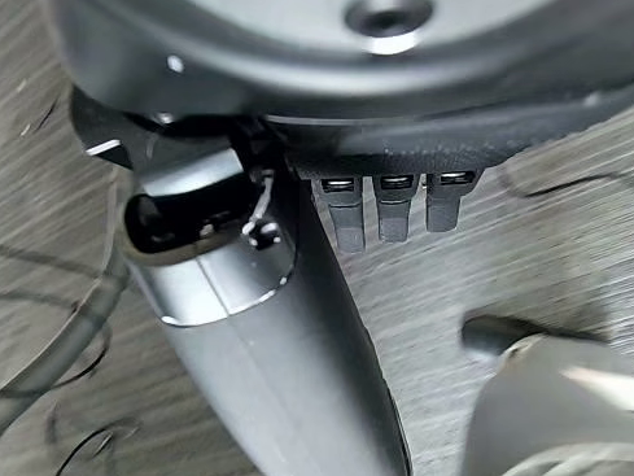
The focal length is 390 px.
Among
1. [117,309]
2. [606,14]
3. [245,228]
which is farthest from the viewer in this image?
[117,309]

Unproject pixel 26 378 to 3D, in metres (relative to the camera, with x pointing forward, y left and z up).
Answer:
(0.524, 0.384, -0.187)

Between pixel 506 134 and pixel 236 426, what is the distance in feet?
0.254

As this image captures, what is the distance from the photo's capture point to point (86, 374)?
0.832m

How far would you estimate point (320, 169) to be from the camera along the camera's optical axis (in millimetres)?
81

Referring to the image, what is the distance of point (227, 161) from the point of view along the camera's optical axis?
68 mm

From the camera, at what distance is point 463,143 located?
2.67 inches

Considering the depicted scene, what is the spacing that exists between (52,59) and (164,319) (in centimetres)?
106.5

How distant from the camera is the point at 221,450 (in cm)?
70.9

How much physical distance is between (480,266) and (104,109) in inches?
22.79

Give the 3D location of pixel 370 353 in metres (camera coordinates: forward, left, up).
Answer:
(0.095, -0.013, -0.029)

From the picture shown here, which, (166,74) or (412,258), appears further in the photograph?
(412,258)

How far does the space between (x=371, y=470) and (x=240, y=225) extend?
6.9 cm

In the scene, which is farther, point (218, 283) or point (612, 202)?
point (612, 202)

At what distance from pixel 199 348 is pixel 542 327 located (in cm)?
59.0

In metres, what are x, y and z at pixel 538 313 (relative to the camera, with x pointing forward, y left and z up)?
(0.540, -0.322, -0.109)

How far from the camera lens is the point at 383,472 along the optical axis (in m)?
0.093

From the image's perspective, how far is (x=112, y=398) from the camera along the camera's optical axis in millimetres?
805

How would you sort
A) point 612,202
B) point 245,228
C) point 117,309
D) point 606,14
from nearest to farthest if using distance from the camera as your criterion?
point 606,14 < point 245,228 < point 612,202 < point 117,309

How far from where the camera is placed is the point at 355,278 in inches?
25.15

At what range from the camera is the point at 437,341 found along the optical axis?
58.7 centimetres

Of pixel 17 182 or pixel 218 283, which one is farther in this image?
pixel 17 182

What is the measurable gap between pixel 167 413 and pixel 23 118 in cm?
72.3
